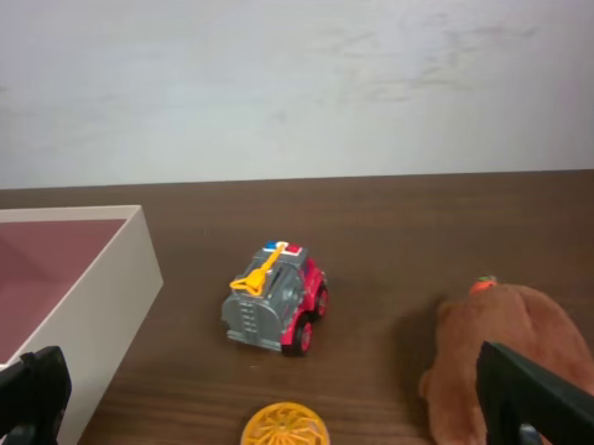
Compared with the fingertips, the red-and-grey toy truck at 277,302 sits off to the side by 1.1 cm to the right.
Compared with the fingertips, the brown plush toy at 507,314 sits off to the side by 13.9 cm to the right.
From where the picture was taken, the brown plush toy at 507,314 is about 22.6 cm away.
